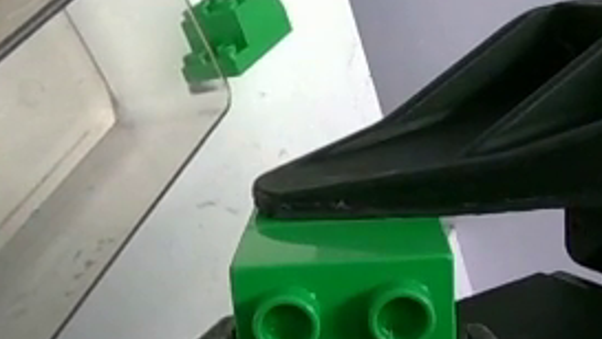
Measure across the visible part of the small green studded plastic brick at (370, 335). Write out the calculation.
Physical span ≈ 3.2 cm
Endpoints: (237, 335), (457, 335)
Span in the image = 457 − 237 = 220 px
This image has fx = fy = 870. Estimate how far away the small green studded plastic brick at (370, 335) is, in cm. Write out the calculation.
Depth = focal length × physical span ÷ span in the image = 870 × 3.2 ÷ 220 = 12.7 cm
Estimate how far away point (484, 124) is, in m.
0.16
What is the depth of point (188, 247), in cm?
43.4
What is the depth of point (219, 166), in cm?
46.2
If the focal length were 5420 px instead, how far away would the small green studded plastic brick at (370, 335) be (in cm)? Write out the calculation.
Depth = focal length × physical span ÷ span in the image = 5420 × 3.2 ÷ 220 = 78.8 cm
